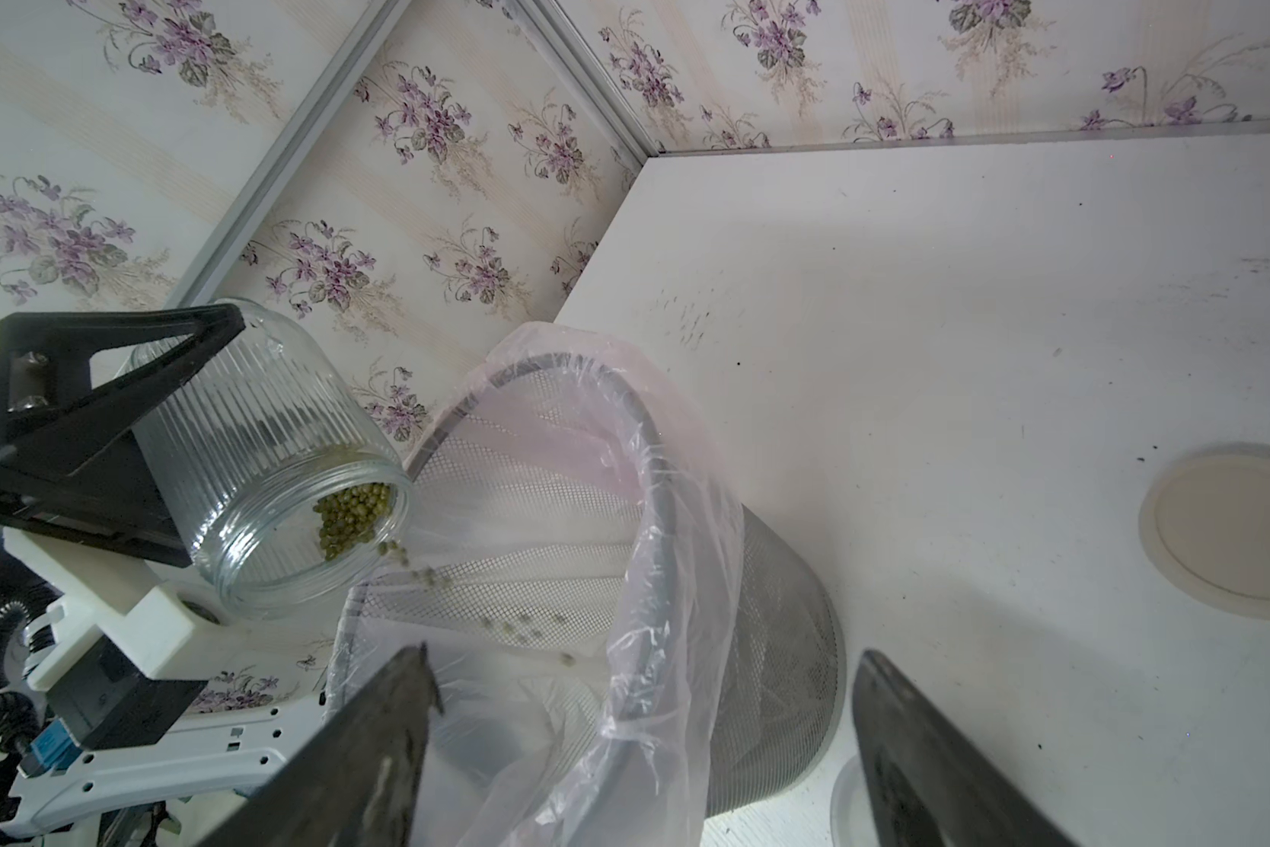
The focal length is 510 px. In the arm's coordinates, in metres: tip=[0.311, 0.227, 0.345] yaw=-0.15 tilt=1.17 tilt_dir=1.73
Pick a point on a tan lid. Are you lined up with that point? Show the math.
Tan lid: at (1211, 528)
Spot straight below the gripper: (953, 743)
Error right in the image ≈ 0.165 m
Error up in the image ≈ 0.096 m
Image right, in the arm's axes = (cos(yaw), sin(yaw)) = (cos(-0.15), sin(-0.15)) = (0.989, -0.149)
Image up, in the arm's axes = (-sin(yaw), cos(yaw)) = (0.149, 0.989)
Move = error right × image right + error up × image up = 0.165 × (0.989, -0.149) + 0.096 × (0.149, 0.989) = (0.177, 0.070) m
Target = tip + move = (0.311, 0.227) + (0.177, 0.070) = (0.488, 0.297) m
Distance to move = √(0.177² + 0.070²) = 0.190 m
Lined up (within 0.02 m)? 0.190 ≥ 0.02, so no
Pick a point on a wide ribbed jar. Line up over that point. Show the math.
Wide ribbed jar: at (262, 439)
Spot straight below the gripper: (953, 743)
Error right in the image ≈ -0.169 m
Error up in the image ≈ 0.088 m
Image right, in the arm's axes = (cos(yaw), sin(yaw)) = (cos(-0.15), sin(-0.15)) = (0.989, -0.149)
Image up, in the arm's axes = (-sin(yaw), cos(yaw)) = (0.149, 0.989)
Move = error right × image right + error up × image up = -0.169 × (0.989, -0.149) + 0.088 × (0.149, 0.989) = (-0.154, 0.112) m
Target = tip + move = (0.311, 0.227) + (-0.154, 0.112) = (0.157, 0.339) m
Distance to move = √((-0.154)² + 0.112²) = 0.190 m
Lined up to begin with (within 0.02 m)? 0.190 ≥ 0.02, so no
